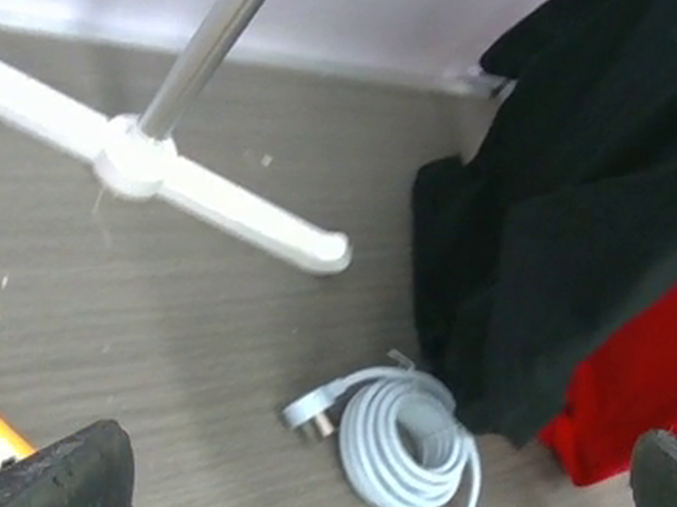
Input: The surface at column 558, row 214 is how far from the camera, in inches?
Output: about 18.2 in
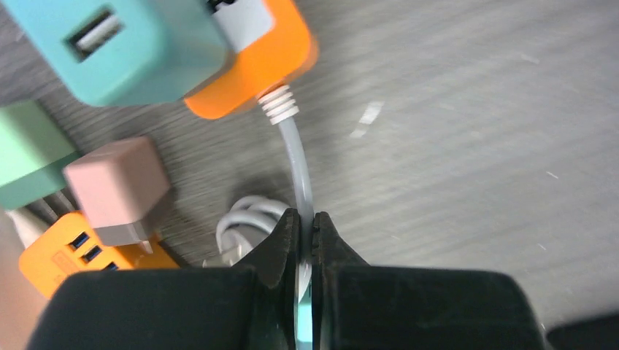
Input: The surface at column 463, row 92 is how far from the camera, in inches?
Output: about 6.3 in
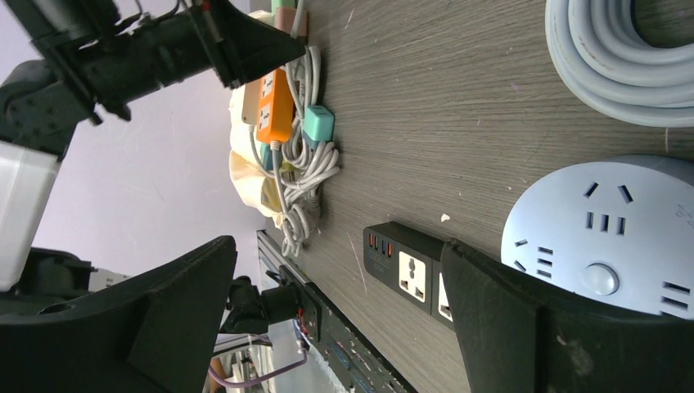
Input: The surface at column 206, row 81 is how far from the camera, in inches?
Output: about 31.5 in
